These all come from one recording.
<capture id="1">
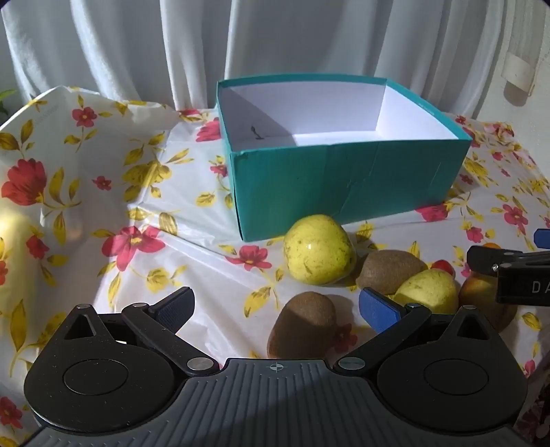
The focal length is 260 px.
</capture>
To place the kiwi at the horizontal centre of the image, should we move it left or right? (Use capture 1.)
left

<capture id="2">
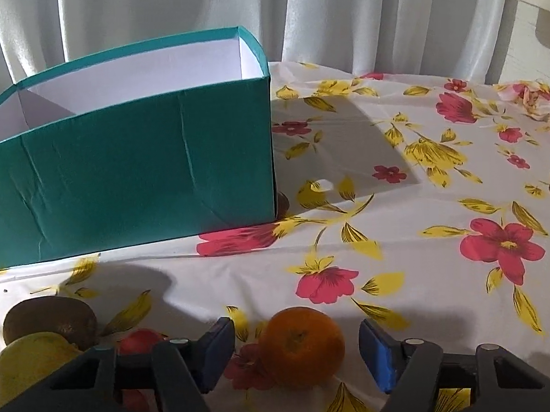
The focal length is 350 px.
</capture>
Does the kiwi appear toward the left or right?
left

